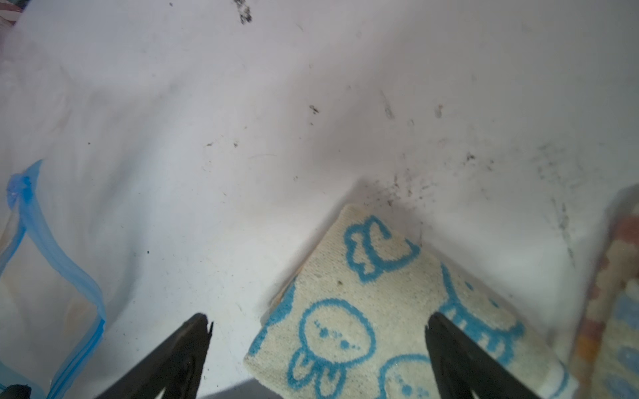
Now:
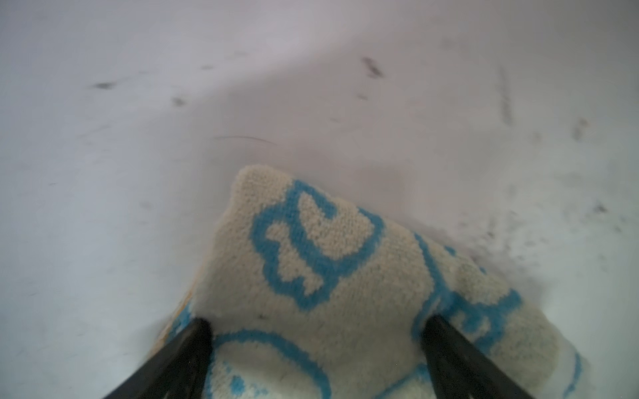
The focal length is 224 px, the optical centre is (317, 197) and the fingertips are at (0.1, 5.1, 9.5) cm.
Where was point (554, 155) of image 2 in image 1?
[426, 130]
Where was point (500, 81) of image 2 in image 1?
[382, 98]
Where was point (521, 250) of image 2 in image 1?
[419, 192]
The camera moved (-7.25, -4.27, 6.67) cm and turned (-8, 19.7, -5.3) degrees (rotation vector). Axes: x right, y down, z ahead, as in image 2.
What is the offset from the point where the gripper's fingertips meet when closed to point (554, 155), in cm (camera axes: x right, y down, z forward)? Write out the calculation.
In image 1: (426, 130)
Lens distortion: small
With the camera's turn undone = (426, 130) rotated by (8, -19.7, 5.3) degrees = (351, 110)
Disparity in x = 351 - 554 = -203 px
Pixels from centre = 351 - 317 = 34 px
Depth = (focal length * move right - pixels from centre * move ahead) / disparity = (224 * (-7.25) - 34 * 6.67) / (-203) = (-1624 - 226.78) / (-203) = -1850.78 / (-203) = 9.1 cm
Right of the camera = (x - centre x) * depth / focal length = (554 - 317) * 9.1 / 224 = 9.6 cm
Down from the camera = (y - centre y) * depth / focal length = (155 - 197) * 9.1 / 224 = -1.7 cm
From the fingertips = (right, down, depth) - fingertips = (9.6, -1.7, 9.1) - (0.1, 5.1, 9.5) = (9.5, -6.8, -0.4) cm
Between the fingers? no
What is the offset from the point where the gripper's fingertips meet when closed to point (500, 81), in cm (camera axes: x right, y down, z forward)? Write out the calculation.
In image 1: (382, 98)
Lens distortion: small
With the camera's turn undone = (382, 98) rotated by (8, -19.7, 5.3) degrees = (315, 67)
Disparity in x = 315 - 500 = -185 px
Pixels from centre = 315 - 317 = -2 px
Depth = (focal length * move right - pixels from centre * move ahead) / disparity = (224 * (-7.25) - (-2) * 6.67) / (-185) = (-1624 - (-13.34)) / (-185) = -1610.66 / (-185) = 8.7 cm
Right of the camera: about 7.1 cm
Down from the camera: about -4.2 cm
From the fingertips = (right, down, depth) - fingertips = (7.1, -4.2, 8.7) - (0.1, 5.1, 9.5) = (7.0, -9.3, -0.8) cm
Between the fingers? no
